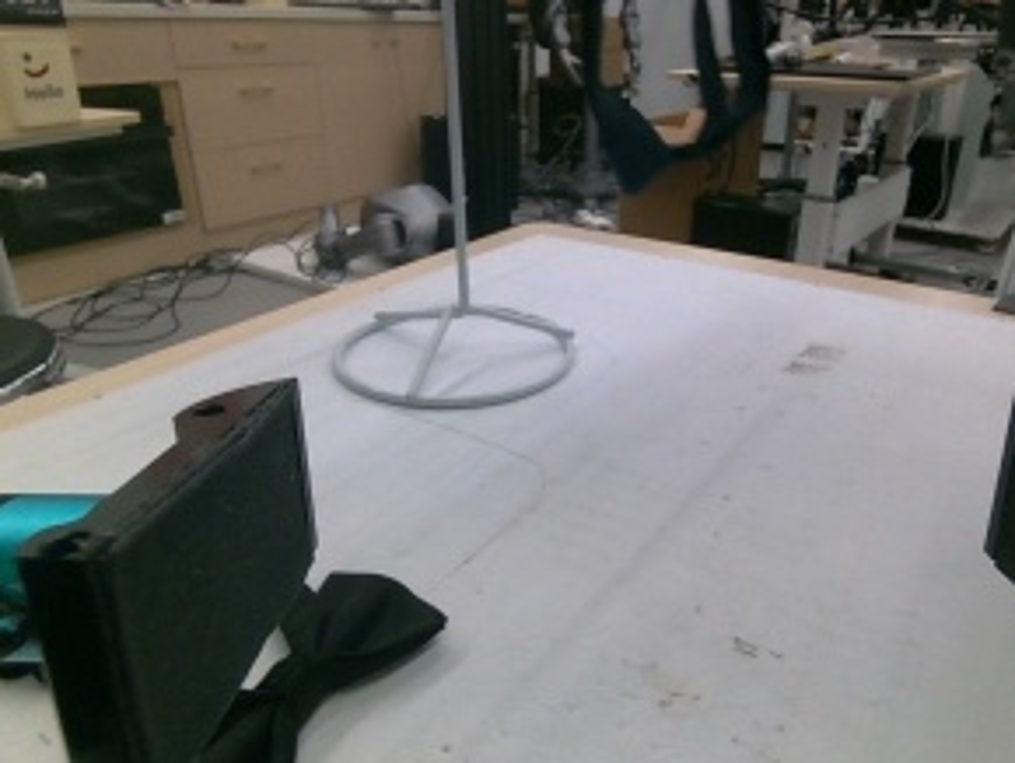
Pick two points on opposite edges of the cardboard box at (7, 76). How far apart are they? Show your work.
Physical size ≈ 15.7 cm
Edge pixels: (7, 29), (7, 127)
Size in pixels = 127 - 29 = 98 px
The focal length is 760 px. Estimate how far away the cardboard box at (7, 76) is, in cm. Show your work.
Distance from the camera = focal length × physical size / size in pixels = 760 × 15.7 / 98 = 121.8 cm
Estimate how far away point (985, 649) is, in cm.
24.0
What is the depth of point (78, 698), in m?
0.056
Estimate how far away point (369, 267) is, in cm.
247.7
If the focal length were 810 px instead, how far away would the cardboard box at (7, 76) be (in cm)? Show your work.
Distance from the camera = focal length × physical size / size in pixels = 810 × 15.7 / 98 = 129.8 cm
